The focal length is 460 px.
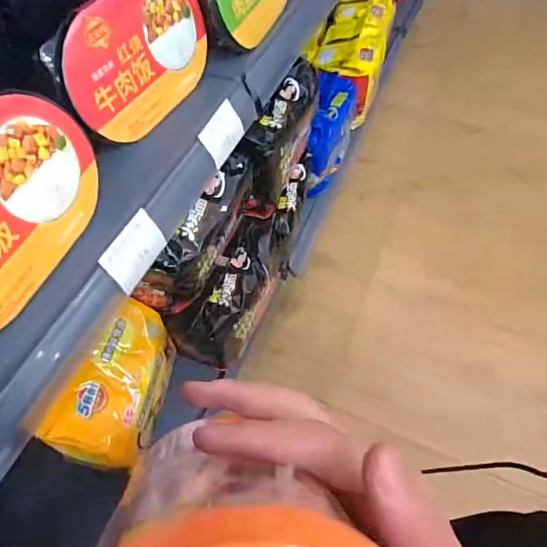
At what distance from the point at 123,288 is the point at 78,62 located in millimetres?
211

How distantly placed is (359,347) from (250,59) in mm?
655

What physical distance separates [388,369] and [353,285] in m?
0.194

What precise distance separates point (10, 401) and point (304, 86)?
1.883 feet

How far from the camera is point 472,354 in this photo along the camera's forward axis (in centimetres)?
99.2

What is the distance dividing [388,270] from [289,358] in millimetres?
287

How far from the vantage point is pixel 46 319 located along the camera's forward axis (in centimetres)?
35.9

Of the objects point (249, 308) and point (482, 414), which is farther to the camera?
point (482, 414)

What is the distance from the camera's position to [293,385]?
38.95 inches

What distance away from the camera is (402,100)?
1379 millimetres

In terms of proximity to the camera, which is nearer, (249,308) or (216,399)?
(216,399)

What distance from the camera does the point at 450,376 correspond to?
0.995m

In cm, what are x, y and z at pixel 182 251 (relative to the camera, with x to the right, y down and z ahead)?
(-10.7, -2.6, 53.3)

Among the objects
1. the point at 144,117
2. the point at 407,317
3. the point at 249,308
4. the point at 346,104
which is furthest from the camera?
the point at 407,317

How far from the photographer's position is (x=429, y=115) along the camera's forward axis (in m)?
1.329

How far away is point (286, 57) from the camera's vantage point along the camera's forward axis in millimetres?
646

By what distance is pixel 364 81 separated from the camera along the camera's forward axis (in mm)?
960

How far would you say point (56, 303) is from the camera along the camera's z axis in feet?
1.200

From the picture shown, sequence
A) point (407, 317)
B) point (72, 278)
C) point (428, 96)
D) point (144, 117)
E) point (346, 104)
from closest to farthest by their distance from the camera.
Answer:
point (72, 278) → point (144, 117) → point (346, 104) → point (407, 317) → point (428, 96)

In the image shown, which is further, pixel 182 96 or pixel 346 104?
pixel 346 104

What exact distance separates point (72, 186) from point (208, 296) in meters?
0.296

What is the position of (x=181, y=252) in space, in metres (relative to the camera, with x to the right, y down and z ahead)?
(-0.109, -0.025, 0.532)

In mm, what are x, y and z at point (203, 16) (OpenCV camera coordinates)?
(-83, -303, 530)
